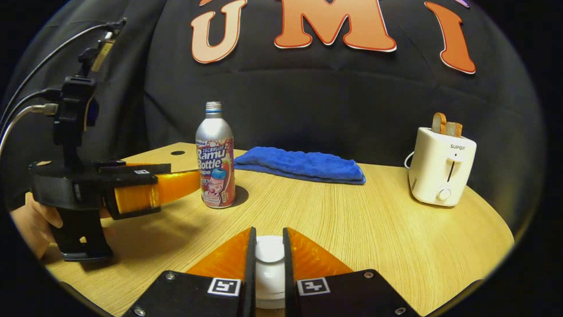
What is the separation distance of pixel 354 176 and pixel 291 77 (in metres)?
0.366

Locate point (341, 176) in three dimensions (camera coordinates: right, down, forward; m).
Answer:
(0.143, 0.051, 0.422)

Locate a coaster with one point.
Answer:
(238, 196)

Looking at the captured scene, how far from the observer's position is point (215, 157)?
0.897 ft

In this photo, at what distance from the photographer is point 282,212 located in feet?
1.020

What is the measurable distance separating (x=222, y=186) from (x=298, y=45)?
49.1 cm

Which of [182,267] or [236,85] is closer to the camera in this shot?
[182,267]

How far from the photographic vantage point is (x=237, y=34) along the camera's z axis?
49.6 cm

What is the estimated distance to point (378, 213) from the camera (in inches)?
11.76

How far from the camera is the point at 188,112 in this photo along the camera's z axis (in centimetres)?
68.2

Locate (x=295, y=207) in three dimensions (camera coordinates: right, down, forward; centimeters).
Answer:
(2.7, 10.2, 33.1)

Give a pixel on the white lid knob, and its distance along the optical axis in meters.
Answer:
(269, 250), 0.119 meters

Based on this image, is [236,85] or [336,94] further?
[236,85]

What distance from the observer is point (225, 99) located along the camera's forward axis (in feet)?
2.005

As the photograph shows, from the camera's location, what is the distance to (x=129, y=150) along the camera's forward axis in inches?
24.40

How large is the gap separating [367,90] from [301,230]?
1.422 feet

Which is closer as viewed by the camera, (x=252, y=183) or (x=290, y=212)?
(x=290, y=212)

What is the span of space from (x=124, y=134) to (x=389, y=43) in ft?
3.435

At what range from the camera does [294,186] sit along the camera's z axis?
0.415 metres
